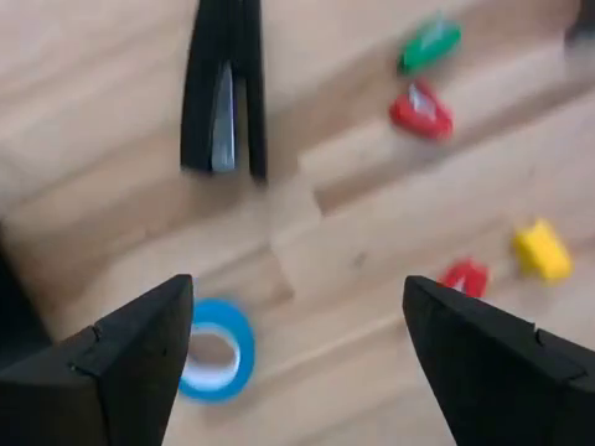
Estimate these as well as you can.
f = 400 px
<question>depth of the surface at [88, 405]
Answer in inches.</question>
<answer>About 2.0 in.</answer>
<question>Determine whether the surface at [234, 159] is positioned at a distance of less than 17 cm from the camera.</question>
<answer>Nope.</answer>
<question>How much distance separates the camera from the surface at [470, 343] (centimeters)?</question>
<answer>About 7.8 cm.</answer>
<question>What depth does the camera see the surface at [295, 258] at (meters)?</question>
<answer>About 0.279 m.</answer>
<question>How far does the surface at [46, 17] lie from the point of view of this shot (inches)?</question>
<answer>About 9.6 in.</answer>
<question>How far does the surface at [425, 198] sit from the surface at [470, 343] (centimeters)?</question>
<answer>About 21.5 cm.</answer>
